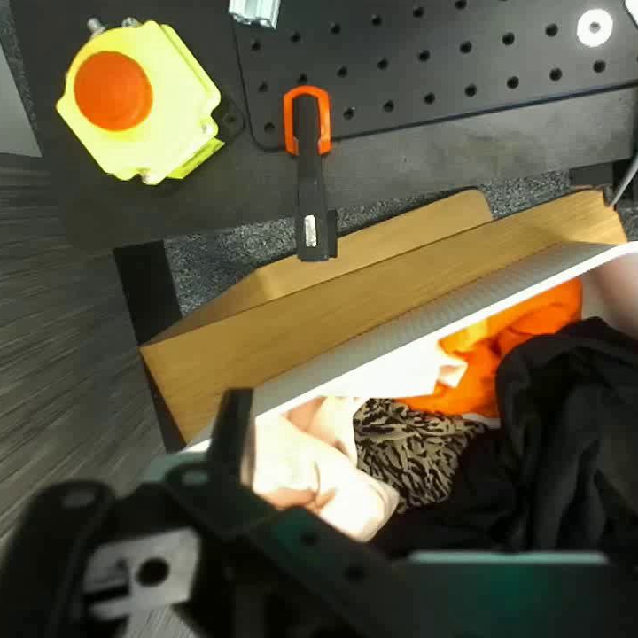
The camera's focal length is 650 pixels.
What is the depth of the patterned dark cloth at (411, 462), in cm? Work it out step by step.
Physical span ~ 8.8 cm
Edge pixels: (400, 512), (424, 413)
Span in pixels = sqrt((424 - 400)**2 + (512 - 413)**2) = 102 px
Distance = focal length * physical span / span in pixels = 650 * 8.8 / 102 = 56.1 cm
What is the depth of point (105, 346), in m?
0.932
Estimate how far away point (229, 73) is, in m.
0.406
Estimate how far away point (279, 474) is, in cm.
51.7
